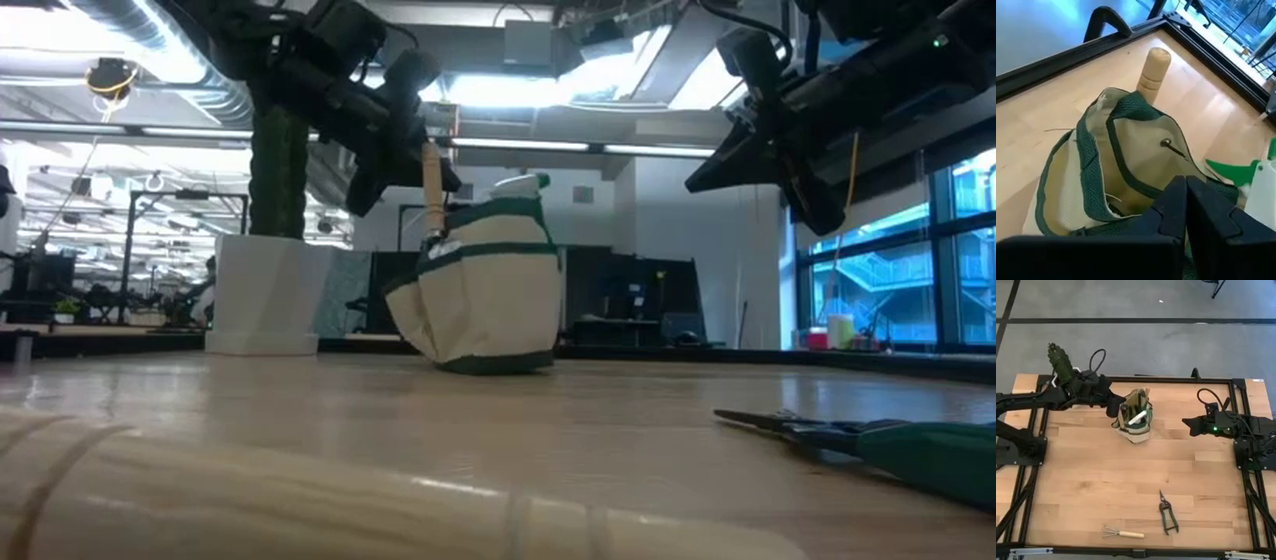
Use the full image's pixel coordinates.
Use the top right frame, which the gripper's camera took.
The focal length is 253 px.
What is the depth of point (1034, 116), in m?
0.31
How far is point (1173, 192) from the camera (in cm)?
8.6
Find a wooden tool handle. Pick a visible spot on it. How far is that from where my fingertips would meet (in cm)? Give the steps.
Where the fingertips would meet: at (1183, 186), depth ≈ 11.0 cm
Wooden tool handle: at (1155, 68), depth ≈ 18.9 cm
Ahead = object depth - fingertip depth = 18.9 - 11.0 = 7.9 cm
Right of the fingertips ≈ -1.3 cm
Down from the fingertips ≈ -7.4 cm
Straight-line distance = √(ahead² + right² + down²) = √(7.9² + (-1.3)² + (-7.4)²) = 10.9 cm
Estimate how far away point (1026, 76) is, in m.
0.32
